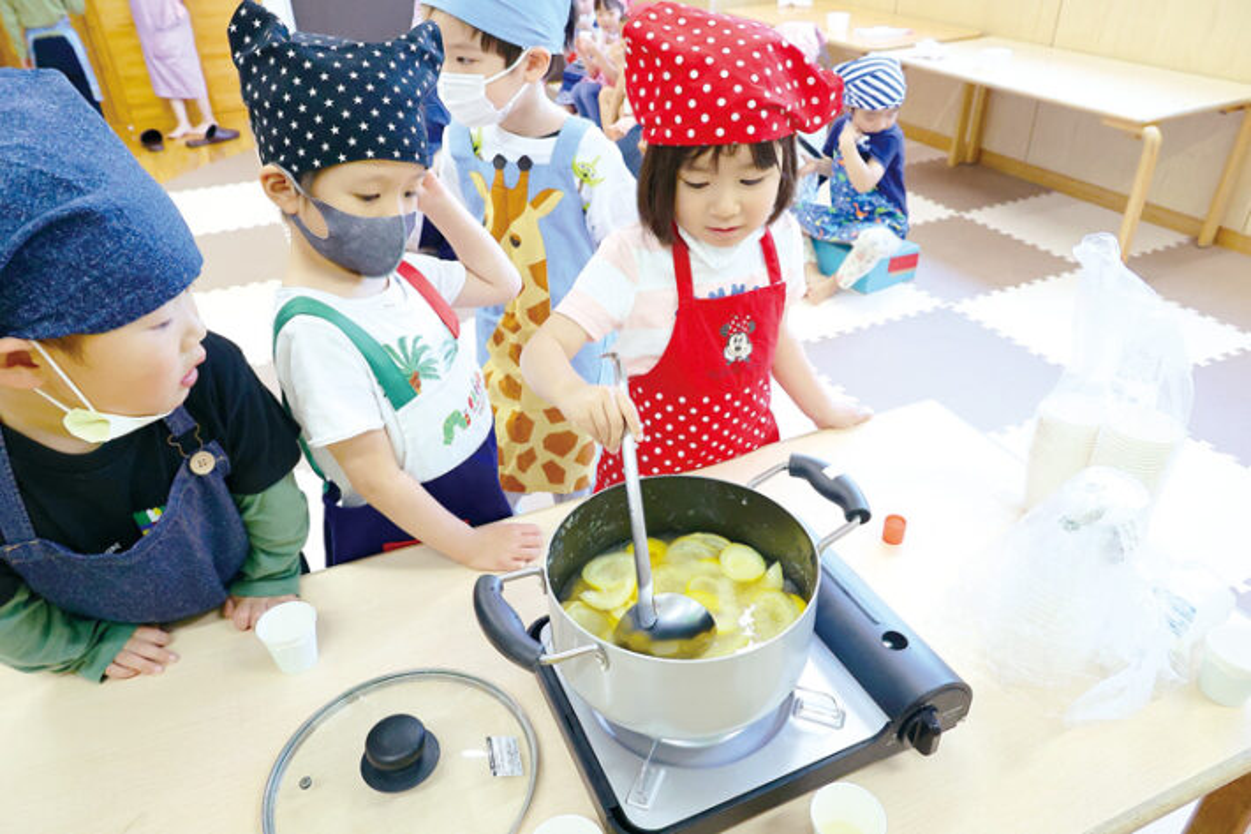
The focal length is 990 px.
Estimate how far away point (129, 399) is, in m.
0.801
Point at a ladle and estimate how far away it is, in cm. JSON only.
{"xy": [654, 610], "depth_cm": 75.8}
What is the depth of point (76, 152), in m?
0.716
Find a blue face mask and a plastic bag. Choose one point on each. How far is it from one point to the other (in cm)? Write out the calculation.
Blue face mask: at (358, 238), depth ~ 99.2 cm
Plastic bag: at (1091, 602), depth ~ 84.2 cm
Gap across the image ~ 74.2 cm
Depth gap = 99.2 - 84.2 = 15.0 cm
Total distance = sqrt(gap across the image**2 + depth gap**2) = sqrt(74.2**2 + 15.0**2) = 75.7 cm
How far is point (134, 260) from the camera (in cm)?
74.2
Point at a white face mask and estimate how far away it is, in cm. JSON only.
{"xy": [90, 417], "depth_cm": 79.9}
